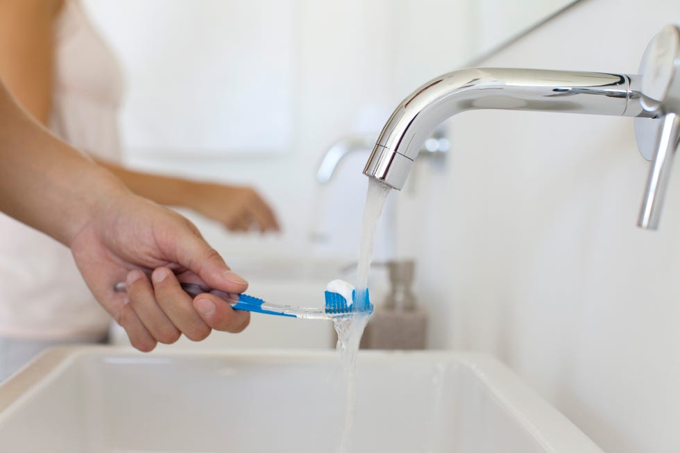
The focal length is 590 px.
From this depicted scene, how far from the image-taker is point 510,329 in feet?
1.73

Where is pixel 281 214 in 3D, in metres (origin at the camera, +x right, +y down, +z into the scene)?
(-0.13, -0.03, 1.35)

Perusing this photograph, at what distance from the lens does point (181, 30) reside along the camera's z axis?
1307mm

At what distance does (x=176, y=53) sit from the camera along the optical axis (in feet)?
4.30

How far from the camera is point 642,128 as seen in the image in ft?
1.02

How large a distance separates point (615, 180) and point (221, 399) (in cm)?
32

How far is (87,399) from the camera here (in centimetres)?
45

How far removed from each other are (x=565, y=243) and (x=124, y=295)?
1.09 feet

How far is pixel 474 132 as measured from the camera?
652 millimetres

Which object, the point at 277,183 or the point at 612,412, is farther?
the point at 277,183

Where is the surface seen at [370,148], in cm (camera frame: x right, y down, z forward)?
(4, -10, 77)

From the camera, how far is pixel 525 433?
1.10 ft

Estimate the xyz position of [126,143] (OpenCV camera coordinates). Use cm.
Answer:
(-48, -19, 134)

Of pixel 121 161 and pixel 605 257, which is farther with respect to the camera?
pixel 121 161

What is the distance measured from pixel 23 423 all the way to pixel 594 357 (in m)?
0.36

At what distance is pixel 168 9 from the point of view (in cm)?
130

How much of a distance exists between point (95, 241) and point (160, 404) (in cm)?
14

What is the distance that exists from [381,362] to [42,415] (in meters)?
0.24

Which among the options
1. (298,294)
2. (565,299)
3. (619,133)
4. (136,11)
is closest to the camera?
(619,133)

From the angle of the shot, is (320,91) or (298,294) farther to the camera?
(320,91)

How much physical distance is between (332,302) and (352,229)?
3.09 ft

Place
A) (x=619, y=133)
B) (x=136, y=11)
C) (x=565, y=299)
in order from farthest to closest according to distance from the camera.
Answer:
(x=136, y=11) → (x=565, y=299) → (x=619, y=133)

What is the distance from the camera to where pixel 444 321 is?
753mm
